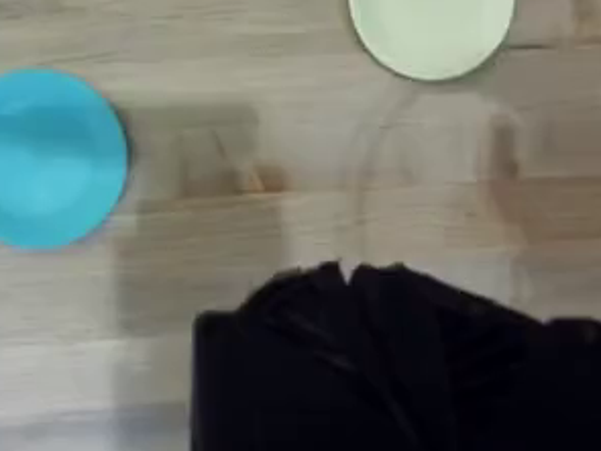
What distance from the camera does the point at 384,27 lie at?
1.706ft

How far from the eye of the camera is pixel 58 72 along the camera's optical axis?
46.6 cm

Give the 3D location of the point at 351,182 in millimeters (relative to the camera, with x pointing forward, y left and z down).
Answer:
(520, -33, -29)

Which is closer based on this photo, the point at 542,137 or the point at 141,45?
the point at 141,45

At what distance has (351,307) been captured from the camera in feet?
0.57

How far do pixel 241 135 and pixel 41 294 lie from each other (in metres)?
0.17

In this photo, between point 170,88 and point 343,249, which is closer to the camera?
point 170,88

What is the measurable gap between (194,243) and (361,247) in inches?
4.55

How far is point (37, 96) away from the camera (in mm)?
459

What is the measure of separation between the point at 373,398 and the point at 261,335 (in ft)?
0.10

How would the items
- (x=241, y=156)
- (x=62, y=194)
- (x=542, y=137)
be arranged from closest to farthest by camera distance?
(x=62, y=194) → (x=241, y=156) → (x=542, y=137)

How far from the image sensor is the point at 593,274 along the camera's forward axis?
568 mm

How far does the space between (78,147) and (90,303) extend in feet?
0.34

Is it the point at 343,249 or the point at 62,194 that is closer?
the point at 62,194

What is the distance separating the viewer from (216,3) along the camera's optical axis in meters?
0.49

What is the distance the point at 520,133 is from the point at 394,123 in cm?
9.1

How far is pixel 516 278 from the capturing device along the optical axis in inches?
21.79

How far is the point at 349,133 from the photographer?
1.699 ft

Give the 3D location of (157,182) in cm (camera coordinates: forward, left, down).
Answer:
(48.6, 9.5, -2.9)

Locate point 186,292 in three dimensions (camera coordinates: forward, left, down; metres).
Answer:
(0.494, 0.077, 0.045)

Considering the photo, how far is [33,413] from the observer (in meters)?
0.47

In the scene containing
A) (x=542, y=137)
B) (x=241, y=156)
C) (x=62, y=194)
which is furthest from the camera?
(x=542, y=137)

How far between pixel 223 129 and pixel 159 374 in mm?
170
